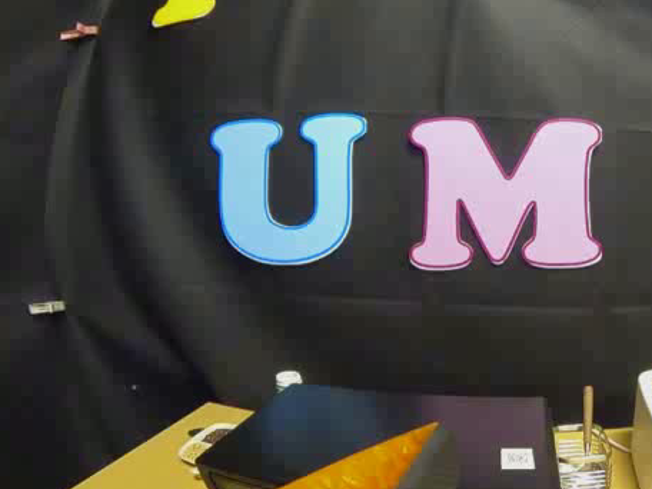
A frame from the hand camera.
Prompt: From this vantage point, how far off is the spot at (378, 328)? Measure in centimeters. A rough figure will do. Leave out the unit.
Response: 89

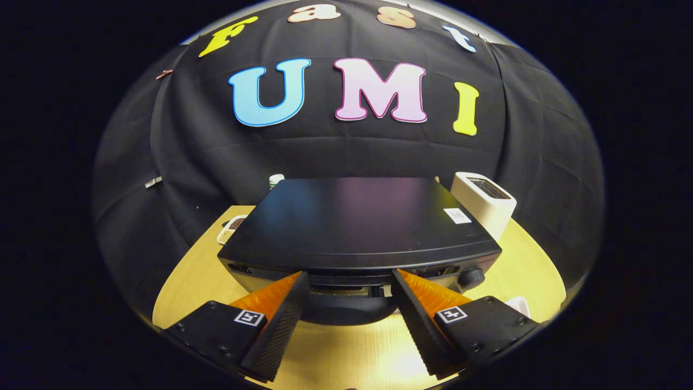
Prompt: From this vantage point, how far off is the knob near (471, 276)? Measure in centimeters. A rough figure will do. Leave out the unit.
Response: 15

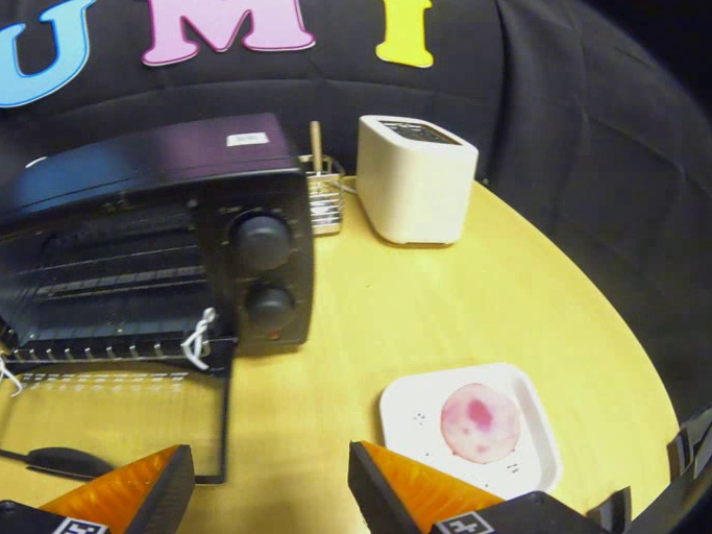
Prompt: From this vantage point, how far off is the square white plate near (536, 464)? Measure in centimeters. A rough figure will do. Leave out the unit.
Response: 22

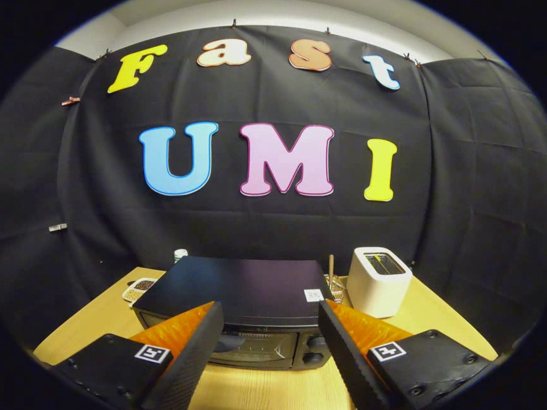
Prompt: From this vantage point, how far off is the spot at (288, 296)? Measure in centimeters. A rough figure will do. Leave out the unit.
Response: 30

